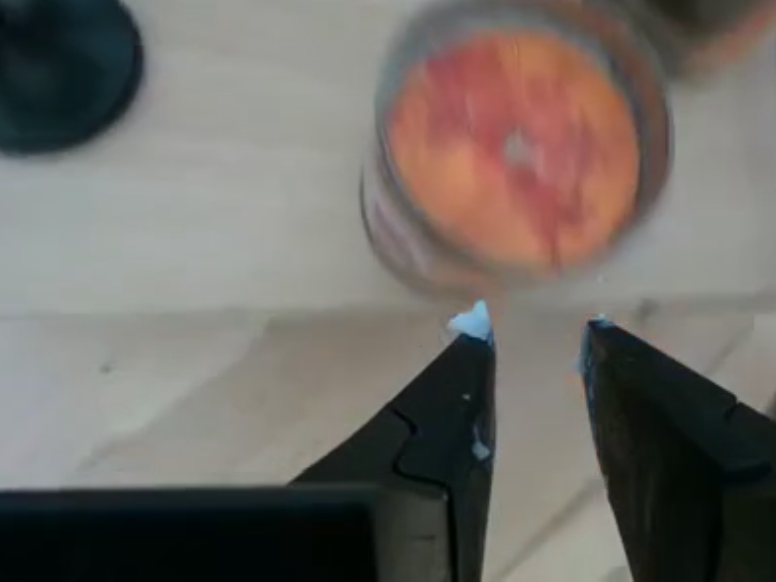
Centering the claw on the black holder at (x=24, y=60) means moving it 155 millimeters left and 38 millimeters up.
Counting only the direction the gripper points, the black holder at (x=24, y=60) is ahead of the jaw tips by 113 millimeters.
